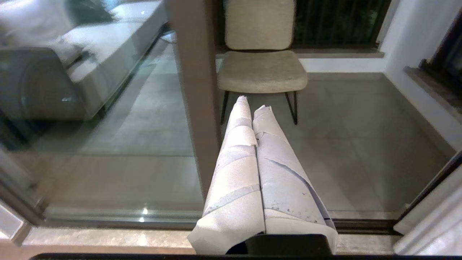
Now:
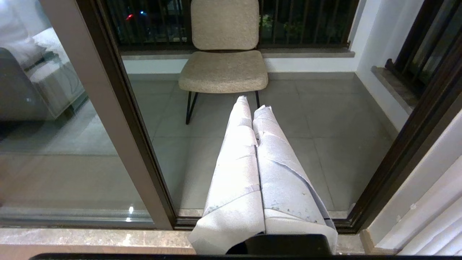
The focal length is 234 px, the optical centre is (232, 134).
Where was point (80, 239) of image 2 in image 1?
[132, 241]
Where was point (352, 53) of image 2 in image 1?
[381, 53]
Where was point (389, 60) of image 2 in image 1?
[424, 60]
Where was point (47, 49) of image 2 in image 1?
[83, 48]
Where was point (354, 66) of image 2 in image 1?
[383, 67]
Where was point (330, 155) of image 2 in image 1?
[370, 155]
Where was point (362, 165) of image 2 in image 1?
[403, 165]
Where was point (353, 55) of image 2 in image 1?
[382, 56]
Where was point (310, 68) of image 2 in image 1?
[338, 68]
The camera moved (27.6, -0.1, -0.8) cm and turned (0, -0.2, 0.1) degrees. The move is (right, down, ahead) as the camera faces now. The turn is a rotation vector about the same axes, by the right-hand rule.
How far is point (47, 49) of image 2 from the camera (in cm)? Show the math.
Match in image 1: (83, 48)
Lens distortion: too large to triangulate
Depth by eye ≈ 157.6 cm
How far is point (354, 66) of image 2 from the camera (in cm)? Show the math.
Match in image 1: (383, 67)
Lens distortion: small
Without the rotation = (383, 67) rotated by (0, 0.2, -0.1) degrees = (384, 67)
Shift in x = 384 - 354 = 30 px
Pixels from centre = 384 - 232 = 152 px
Depth = (focal length × move right - pixels from centre × move ahead) / shift = (234 × 27.6 - 152 × (-0.8)) / 30 = (6458.4 - (-121.6)) / 30 = 6580 / 30 = 219.3 cm
